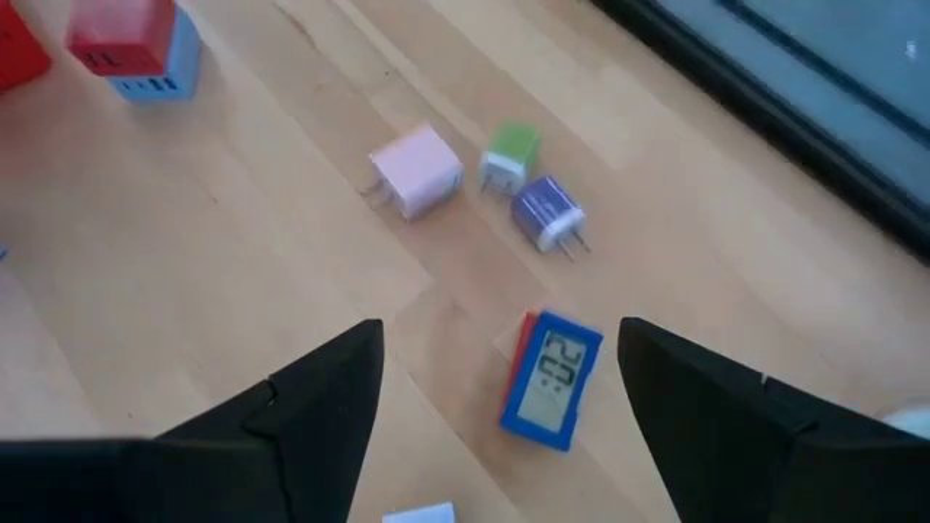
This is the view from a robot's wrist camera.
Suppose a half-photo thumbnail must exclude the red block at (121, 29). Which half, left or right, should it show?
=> right
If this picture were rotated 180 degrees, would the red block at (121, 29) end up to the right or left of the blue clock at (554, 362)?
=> right
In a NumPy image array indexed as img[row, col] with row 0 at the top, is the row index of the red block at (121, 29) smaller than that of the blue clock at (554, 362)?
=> yes
